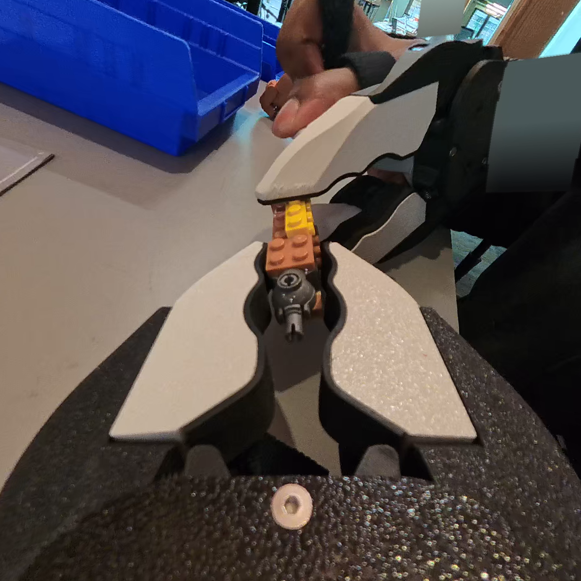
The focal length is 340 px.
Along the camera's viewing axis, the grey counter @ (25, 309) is 18.2 centimeters out.
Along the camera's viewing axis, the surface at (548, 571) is 4.4 centimeters out.
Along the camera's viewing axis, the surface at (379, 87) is 12.7 centimeters out.
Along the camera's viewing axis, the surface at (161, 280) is 22.4 centimeters out.
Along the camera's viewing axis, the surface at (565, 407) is 20.3 centimeters out.
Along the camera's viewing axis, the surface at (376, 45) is 17.1 centimeters out.
